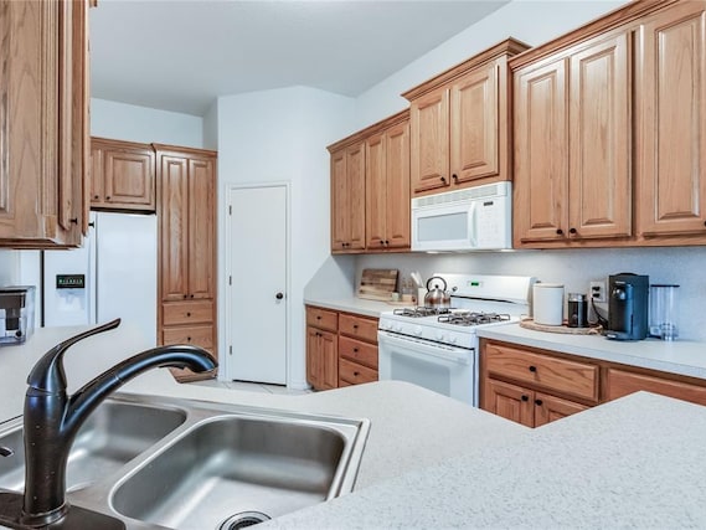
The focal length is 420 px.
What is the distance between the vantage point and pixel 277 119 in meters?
4.13

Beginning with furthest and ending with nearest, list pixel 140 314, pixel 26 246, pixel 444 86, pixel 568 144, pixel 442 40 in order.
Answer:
pixel 140 314
pixel 442 40
pixel 444 86
pixel 568 144
pixel 26 246

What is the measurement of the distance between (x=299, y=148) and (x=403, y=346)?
92.6 inches

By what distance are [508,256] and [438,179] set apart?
699 mm

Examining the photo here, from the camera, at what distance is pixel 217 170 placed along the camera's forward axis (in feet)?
14.1

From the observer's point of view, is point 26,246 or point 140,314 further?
point 140,314

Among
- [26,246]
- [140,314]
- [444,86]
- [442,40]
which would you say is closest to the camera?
[26,246]

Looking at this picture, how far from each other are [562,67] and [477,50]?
1052mm

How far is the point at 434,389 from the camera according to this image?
96.2 inches

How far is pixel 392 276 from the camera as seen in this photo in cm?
381

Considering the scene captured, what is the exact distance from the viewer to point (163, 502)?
834 millimetres

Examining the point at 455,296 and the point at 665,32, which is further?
the point at 455,296

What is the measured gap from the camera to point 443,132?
2.81 meters

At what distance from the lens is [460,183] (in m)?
2.70

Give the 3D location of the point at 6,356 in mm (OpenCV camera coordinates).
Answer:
(-1372, 364, 1613)

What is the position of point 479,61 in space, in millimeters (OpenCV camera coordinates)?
(765, -1233, 2540)

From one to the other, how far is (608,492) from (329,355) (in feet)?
10.6

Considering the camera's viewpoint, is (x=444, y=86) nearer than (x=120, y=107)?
Yes

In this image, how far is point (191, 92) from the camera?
13.7ft

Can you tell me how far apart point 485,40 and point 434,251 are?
1.54 m

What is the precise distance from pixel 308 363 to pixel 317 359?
193 millimetres

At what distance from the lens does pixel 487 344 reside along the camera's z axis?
2.22 metres

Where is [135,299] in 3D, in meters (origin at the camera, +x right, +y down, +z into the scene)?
(-2.04, 0.33, 3.86)
